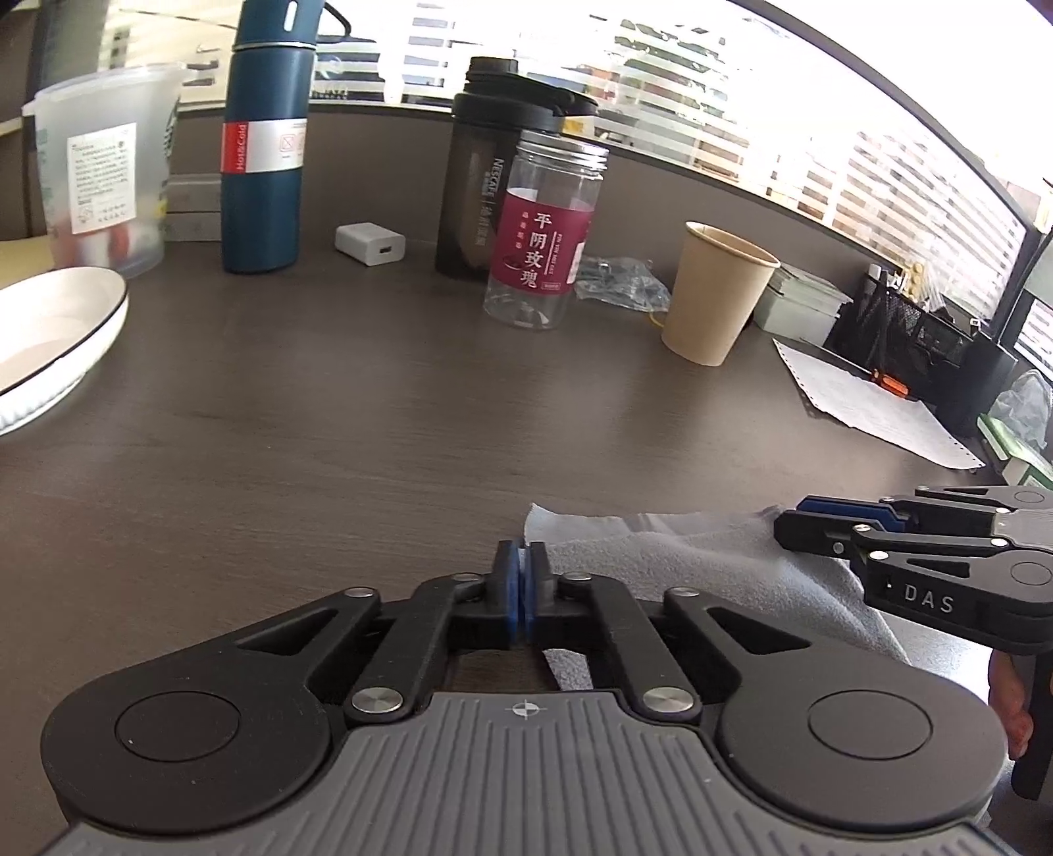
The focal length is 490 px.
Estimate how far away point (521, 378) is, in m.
0.284
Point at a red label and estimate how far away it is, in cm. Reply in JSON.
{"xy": [539, 239], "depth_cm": 29.7}
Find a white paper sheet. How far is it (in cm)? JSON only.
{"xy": [839, 394], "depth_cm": 39.0}
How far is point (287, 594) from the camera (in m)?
0.145
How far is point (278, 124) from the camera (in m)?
0.267
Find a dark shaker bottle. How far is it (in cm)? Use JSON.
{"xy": [499, 105], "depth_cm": 29.5}
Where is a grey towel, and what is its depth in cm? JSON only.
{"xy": [732, 557], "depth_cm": 19.8}
